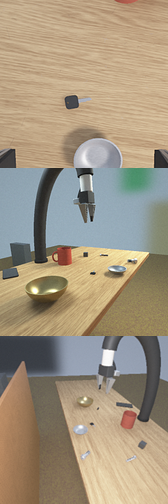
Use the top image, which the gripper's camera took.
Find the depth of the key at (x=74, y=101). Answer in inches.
14.3
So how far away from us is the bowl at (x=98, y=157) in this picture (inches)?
14.8
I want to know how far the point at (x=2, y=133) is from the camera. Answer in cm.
38.1
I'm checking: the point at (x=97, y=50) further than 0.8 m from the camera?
No
